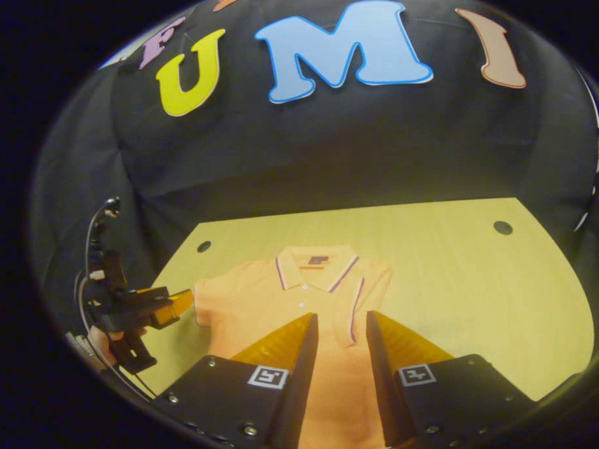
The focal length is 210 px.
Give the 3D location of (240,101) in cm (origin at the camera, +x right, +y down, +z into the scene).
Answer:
(-17.0, -35.2, 43.6)

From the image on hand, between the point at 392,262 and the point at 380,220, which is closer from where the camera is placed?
the point at 392,262

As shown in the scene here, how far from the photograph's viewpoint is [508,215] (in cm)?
34.1

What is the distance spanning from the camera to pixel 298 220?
61.6cm

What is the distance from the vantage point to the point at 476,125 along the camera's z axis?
0.296 m

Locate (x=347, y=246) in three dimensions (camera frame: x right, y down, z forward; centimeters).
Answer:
(10.7, 5.6, 45.3)

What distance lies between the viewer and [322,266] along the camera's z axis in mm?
425

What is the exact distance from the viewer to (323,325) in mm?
307

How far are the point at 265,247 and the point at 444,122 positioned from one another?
57.0cm

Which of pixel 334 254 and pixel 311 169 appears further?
pixel 311 169

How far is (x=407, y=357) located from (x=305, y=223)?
52.5 centimetres

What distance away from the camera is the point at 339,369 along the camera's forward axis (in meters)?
0.230

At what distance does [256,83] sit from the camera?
1.289 feet

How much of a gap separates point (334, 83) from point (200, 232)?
72.5 centimetres

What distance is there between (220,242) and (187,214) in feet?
0.986

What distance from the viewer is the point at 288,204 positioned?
635mm

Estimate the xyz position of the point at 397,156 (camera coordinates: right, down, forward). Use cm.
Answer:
(22.6, -18.7, 43.3)

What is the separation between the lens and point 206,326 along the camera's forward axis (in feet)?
1.206

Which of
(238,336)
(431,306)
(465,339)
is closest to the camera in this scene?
(465,339)

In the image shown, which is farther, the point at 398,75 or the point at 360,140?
the point at 360,140

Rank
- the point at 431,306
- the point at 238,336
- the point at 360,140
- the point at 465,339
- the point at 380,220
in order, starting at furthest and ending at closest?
1. the point at 380,220
2. the point at 360,140
3. the point at 238,336
4. the point at 431,306
5. the point at 465,339

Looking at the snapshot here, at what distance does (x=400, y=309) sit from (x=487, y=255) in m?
0.231

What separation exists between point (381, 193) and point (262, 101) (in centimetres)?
41.5
